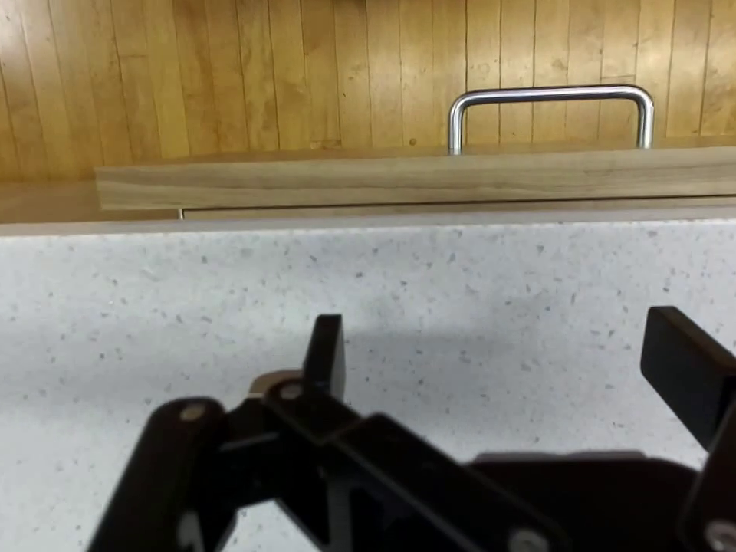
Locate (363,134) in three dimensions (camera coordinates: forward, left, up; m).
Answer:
(1.043, 0.007, 0.262)

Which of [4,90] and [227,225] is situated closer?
[227,225]

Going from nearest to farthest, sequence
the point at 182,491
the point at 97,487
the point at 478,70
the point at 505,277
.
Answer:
the point at 182,491 < the point at 505,277 < the point at 97,487 < the point at 478,70

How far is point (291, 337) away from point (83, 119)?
1.073 m

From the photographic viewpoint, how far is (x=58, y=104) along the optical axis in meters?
1.093

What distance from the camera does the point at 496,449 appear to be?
21.3cm

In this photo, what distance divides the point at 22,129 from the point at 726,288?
1249 millimetres

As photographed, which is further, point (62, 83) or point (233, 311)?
point (62, 83)

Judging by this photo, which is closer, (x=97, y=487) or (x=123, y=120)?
(x=97, y=487)

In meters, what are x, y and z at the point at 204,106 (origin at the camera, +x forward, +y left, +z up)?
(1.063, 0.305, 0.318)

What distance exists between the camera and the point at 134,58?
41.52 inches

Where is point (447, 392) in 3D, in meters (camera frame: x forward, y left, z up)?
(0.209, -0.030, -0.044)

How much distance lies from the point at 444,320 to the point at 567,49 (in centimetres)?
92.3

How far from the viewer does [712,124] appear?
3.171 feet

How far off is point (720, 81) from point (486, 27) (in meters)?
0.413

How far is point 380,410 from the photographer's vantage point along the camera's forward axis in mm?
214

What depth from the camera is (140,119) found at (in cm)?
108.3

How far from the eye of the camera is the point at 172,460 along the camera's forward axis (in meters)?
0.096

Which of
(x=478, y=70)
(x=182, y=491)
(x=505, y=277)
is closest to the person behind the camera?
(x=182, y=491)

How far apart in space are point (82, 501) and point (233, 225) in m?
0.134

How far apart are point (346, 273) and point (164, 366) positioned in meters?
0.080

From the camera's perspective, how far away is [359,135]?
41.12 inches

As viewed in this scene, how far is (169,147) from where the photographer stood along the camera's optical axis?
42.97 inches
